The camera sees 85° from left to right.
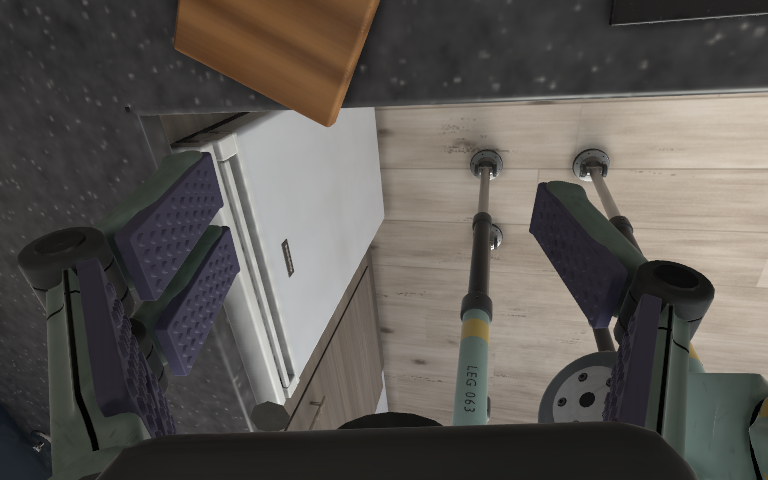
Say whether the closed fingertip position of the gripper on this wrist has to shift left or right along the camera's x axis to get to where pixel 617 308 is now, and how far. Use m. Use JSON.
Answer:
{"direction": "right", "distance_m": 0.060}

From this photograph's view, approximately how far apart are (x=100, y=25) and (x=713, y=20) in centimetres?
55.0

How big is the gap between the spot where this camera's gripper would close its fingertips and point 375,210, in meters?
1.20

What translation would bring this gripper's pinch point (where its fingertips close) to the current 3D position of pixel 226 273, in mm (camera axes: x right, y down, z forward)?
(-50, 16, 4)

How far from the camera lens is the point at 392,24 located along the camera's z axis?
36.5cm

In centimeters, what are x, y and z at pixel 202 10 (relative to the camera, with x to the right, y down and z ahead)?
(-16.3, -20.6, 37.8)

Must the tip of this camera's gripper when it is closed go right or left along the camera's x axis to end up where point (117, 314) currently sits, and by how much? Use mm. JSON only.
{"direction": "left", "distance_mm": 43}

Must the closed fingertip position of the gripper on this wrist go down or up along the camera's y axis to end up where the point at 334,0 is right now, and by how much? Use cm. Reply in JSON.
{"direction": "up", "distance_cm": 19.3}

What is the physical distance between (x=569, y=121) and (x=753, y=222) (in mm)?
608

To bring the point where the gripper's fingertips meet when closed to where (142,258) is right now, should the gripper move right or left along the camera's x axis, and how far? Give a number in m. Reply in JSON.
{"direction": "left", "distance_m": 0.051}

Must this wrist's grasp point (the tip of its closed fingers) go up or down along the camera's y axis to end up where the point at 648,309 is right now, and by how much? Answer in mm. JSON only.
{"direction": "down", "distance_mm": 19}

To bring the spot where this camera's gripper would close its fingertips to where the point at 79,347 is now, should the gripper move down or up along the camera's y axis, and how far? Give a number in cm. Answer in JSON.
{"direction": "down", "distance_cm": 2.1}

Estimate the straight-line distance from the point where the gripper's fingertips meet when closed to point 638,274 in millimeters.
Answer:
71

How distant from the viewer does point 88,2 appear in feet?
1.38

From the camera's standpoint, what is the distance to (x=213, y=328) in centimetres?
62.8

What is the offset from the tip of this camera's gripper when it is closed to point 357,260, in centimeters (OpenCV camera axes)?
(-7.3, 6.2, 103.8)

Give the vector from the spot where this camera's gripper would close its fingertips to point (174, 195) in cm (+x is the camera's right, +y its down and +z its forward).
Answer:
(-5.1, -0.6, -2.7)

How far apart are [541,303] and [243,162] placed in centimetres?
123.2

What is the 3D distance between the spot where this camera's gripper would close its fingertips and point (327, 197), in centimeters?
82.2

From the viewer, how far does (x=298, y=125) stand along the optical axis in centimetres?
78.8
